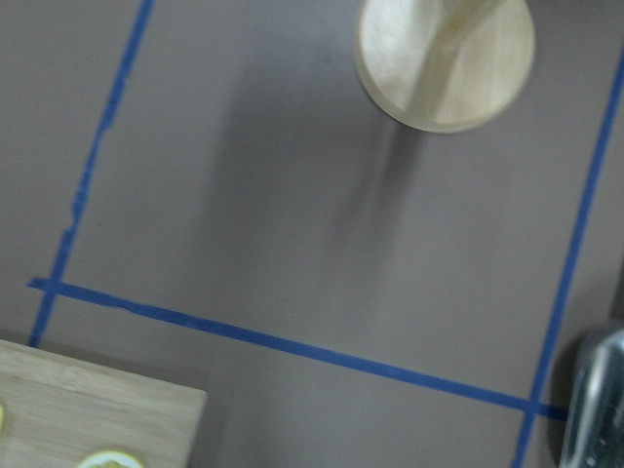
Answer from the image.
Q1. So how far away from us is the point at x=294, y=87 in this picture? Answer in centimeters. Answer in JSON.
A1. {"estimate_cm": 36.9}

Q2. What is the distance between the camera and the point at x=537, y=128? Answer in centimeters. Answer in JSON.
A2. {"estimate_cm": 38.2}

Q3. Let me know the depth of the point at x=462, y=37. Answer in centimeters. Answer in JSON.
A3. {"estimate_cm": 34.3}

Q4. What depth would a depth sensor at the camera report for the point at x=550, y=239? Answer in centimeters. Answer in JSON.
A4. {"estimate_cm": 37.9}

